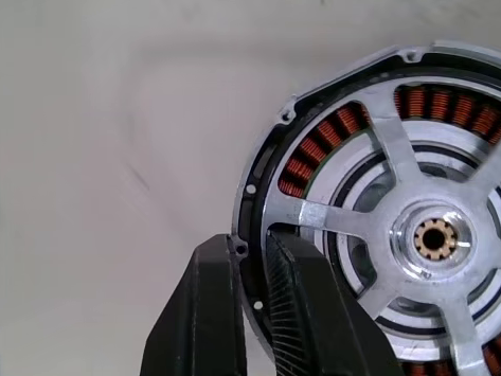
### If I'm looking through this camera, how far away is the motor housing located at (429,239)?
approximately 96 millimetres

### How far would I have to move to get from the surface at (294,195) to the motor housing located at (429,239) in a straight line?
approximately 32 millimetres

### In this image, which is closer: the surface at (286,14) or the surface at (336,183)?
the surface at (336,183)

### Any idea how far the surface at (387,89) is from the surface at (286,14)?
approximately 61 millimetres

